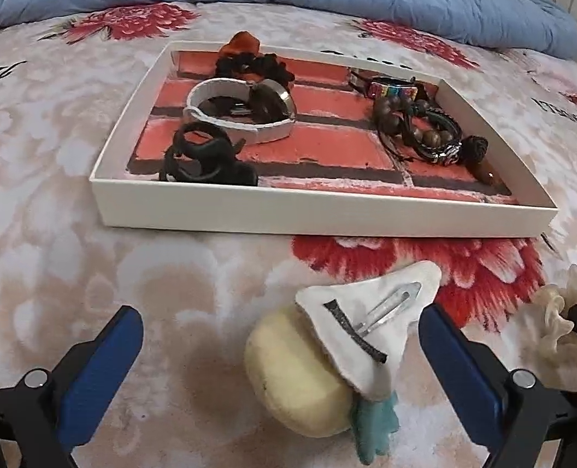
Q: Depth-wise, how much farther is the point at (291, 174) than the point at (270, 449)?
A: approx. 108 mm
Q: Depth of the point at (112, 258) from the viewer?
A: approx. 162 mm
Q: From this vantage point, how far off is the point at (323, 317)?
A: approx. 110 mm
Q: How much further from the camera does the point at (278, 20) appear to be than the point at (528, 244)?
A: approx. 286 mm
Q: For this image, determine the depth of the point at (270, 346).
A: approx. 110 mm
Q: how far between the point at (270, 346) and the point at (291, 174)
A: approx. 140 mm
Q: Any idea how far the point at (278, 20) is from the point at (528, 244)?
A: approx. 531 mm
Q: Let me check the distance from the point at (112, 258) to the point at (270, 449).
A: approx. 122 mm
